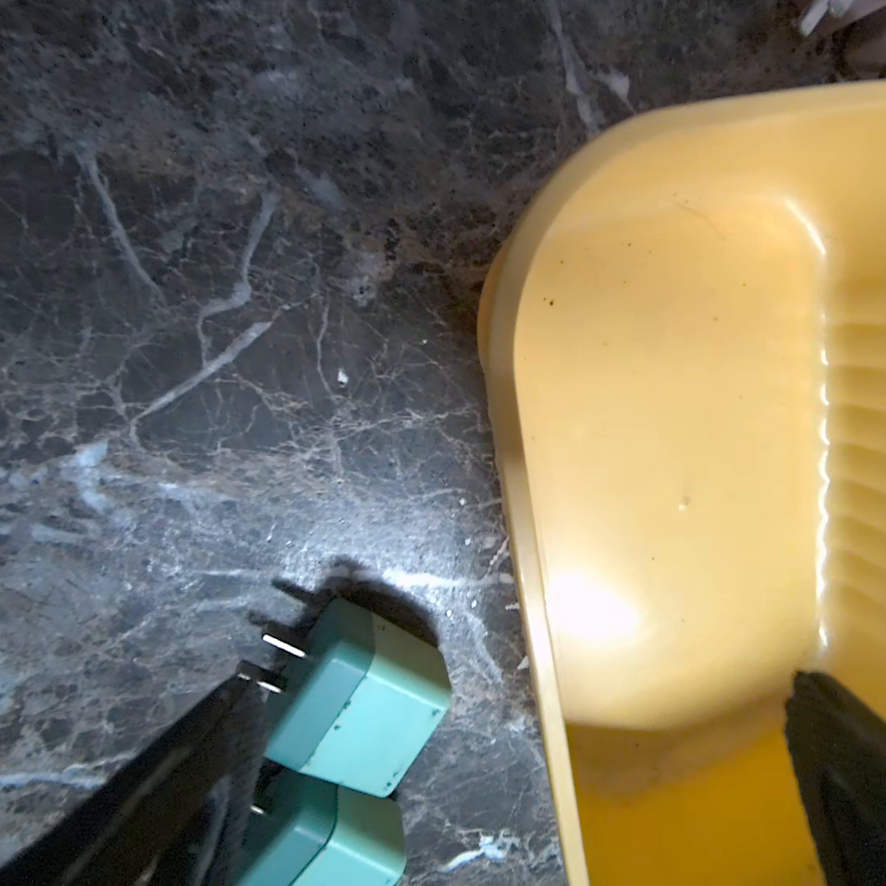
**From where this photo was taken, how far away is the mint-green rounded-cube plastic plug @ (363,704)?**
Somewhere near 16.1 cm.

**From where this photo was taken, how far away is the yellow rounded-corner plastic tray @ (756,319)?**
Somewhere near 20.2 cm.

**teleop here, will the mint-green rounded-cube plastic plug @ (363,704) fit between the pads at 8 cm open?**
Yes

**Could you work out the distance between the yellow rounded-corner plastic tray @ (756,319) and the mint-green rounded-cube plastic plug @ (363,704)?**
I'd say 18.2 cm.

